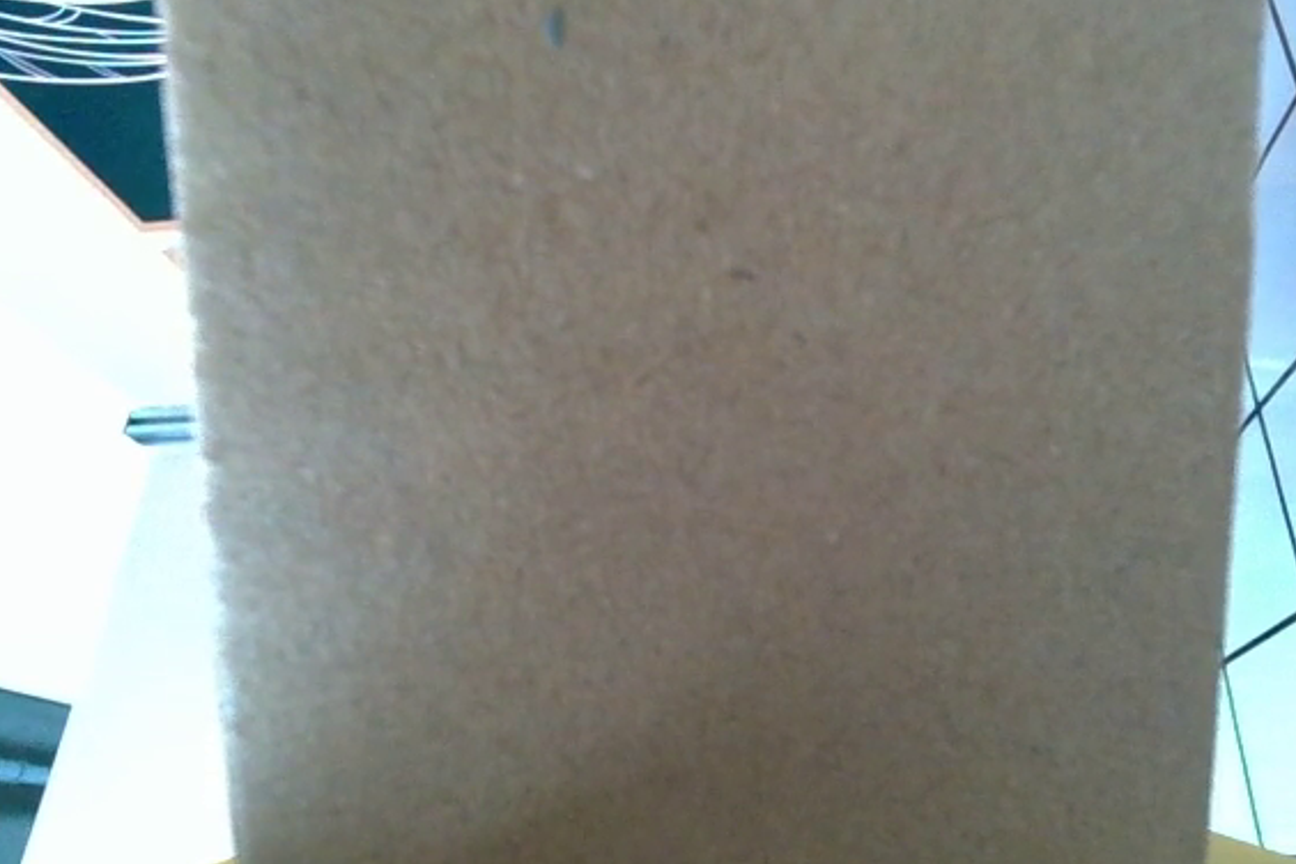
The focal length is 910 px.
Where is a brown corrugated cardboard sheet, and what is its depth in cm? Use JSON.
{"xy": [722, 332], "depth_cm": 5.0}
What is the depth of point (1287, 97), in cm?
39.7
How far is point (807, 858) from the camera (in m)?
0.054
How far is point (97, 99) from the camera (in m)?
0.576
